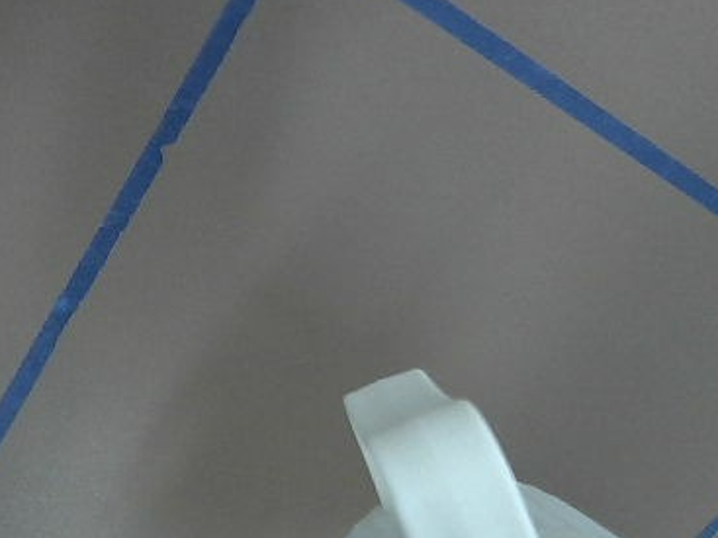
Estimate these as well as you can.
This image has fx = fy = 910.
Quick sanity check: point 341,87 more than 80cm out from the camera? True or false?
false
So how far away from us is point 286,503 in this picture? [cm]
Somewhere near 46.1cm.
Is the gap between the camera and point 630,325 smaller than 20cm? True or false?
false
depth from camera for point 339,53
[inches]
I'd estimate 14.8in.
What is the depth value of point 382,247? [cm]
Maybe 41.7cm.
